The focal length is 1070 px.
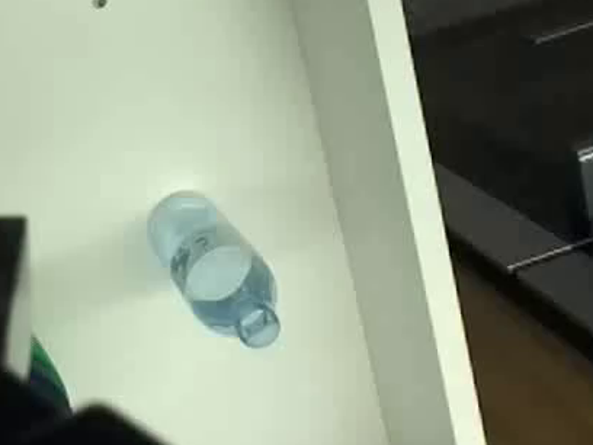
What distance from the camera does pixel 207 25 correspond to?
0.480 meters

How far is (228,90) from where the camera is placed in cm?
49.4

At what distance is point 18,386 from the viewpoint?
0.112 meters

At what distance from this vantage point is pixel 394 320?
504 millimetres

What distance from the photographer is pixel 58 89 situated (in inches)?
18.47

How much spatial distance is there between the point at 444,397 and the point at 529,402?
0.501ft

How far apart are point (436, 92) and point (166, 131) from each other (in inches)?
22.07

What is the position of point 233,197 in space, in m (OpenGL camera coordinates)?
(-0.031, 0.012, -0.513)

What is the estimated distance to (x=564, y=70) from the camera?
38.21 inches

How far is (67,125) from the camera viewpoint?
47.7 cm

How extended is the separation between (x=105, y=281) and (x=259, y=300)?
0.391 feet

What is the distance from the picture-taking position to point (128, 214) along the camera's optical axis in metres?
0.501

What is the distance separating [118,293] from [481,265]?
0.956 ft

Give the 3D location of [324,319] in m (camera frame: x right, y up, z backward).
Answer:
(0.012, -0.048, -0.550)

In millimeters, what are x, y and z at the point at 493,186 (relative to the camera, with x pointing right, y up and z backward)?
(138, 27, -804)

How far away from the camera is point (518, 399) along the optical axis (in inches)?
24.36
